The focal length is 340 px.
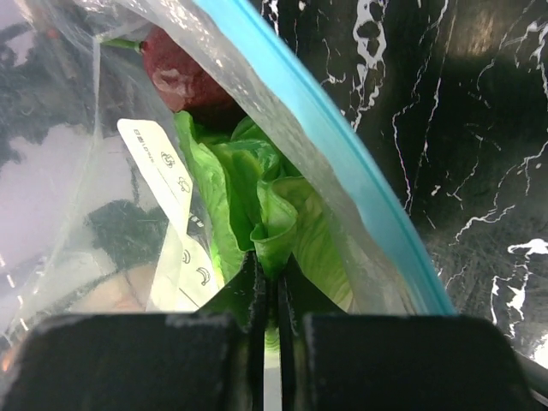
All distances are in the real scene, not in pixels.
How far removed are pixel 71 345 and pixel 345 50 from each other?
24.3cm

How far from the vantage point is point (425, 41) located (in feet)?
0.62

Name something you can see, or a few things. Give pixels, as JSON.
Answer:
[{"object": "zip strip", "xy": [342, 171]}, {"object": "light-green leafy toy lettuce", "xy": [258, 189]}]

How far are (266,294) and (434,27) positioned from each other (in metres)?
0.18

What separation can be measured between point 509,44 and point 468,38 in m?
0.02

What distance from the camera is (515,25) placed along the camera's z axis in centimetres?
15.7

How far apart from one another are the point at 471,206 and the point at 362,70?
113mm

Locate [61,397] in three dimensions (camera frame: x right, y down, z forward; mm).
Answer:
(-19, 17, 29)

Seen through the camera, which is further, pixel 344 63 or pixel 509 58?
pixel 344 63

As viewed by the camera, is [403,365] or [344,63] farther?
[344,63]

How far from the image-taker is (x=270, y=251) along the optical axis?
0.379 feet

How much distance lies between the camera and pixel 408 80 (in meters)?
0.20

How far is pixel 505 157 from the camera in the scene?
0.18 metres

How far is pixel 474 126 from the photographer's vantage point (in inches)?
7.32

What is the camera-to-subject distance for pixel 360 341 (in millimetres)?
33

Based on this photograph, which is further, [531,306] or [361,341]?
[531,306]

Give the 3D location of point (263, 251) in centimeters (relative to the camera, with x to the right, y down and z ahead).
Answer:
(-0.5, 1.4, 11.5)

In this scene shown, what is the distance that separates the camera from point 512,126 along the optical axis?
17.2cm
